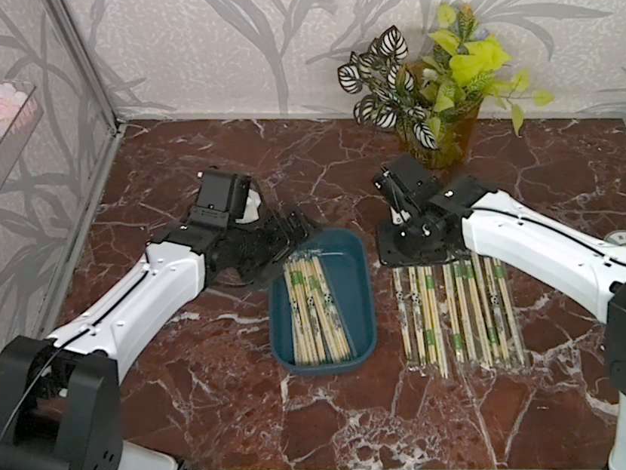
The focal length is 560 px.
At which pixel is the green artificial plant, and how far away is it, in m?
(458, 68), 0.979 m
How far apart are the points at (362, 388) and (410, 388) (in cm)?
7.5
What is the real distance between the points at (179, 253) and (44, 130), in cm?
59.1
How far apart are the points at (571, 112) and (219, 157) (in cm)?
79.8
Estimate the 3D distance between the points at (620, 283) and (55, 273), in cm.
96.9
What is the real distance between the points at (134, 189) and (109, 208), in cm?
5.8
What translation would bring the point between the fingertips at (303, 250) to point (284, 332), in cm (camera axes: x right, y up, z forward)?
-3.4, -14.0, 3.9
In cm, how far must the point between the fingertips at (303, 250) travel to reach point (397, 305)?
19.8
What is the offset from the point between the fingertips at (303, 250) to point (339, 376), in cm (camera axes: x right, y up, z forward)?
5.7, -19.8, 0.2
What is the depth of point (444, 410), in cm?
84.2
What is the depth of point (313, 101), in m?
1.245
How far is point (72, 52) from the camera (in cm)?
108.6
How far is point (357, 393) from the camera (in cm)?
85.7
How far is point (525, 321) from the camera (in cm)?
93.1
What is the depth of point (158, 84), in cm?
119.8
